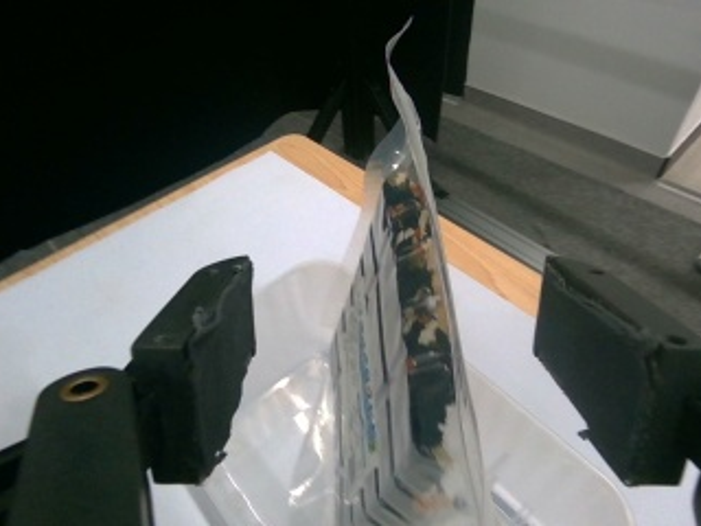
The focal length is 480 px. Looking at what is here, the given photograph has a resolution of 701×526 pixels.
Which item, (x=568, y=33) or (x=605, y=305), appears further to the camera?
(x=568, y=33)

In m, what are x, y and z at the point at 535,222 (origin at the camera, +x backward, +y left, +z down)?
(-1.431, -0.559, -0.122)

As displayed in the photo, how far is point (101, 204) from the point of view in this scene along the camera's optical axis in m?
1.392

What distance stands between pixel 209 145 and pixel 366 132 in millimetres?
545

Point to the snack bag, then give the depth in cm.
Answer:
(408,329), 15.8 cm

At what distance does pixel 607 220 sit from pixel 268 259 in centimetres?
128.4

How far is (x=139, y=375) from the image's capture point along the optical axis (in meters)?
0.070

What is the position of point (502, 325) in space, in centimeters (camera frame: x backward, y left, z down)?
(-39.1, -12.6, 5.2)

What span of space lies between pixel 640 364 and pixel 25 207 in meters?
1.477

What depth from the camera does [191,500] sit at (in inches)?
12.27

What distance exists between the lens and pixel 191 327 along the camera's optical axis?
0.242ft

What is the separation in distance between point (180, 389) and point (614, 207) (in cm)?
162.6

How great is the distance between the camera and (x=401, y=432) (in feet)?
0.477

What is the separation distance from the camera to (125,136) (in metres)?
1.320

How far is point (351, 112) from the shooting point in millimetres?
1622

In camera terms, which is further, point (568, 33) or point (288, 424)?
point (568, 33)

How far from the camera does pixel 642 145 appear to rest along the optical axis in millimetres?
1502

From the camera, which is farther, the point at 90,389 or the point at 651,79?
the point at 651,79
